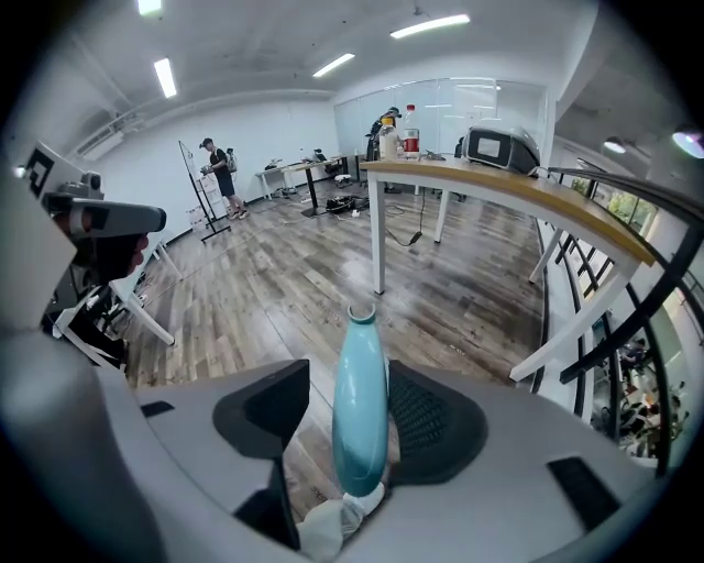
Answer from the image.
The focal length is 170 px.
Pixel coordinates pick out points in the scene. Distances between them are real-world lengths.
Between the point at (251, 138) and the point at (356, 202), what's the distance?

3.77 m

For the point at (469, 276) and the point at (472, 228), whose distance to the camera is larger?

The point at (472, 228)

The point at (424, 172) or the point at (251, 138): which one is farther away from the camera?

The point at (251, 138)

Roughly how far is the point at (469, 276) from the point at (424, 172) in the actual scene?

1.02 m

Please report the distance between the lens and the point at (353, 220).

2.14 m

Compute the depth difference, the point at (356, 202) minus the point at (486, 230).

0.76 m

Not the pixel distance, the real one: how far is the point at (472, 228) from the point at (353, 220)?

1.52 m

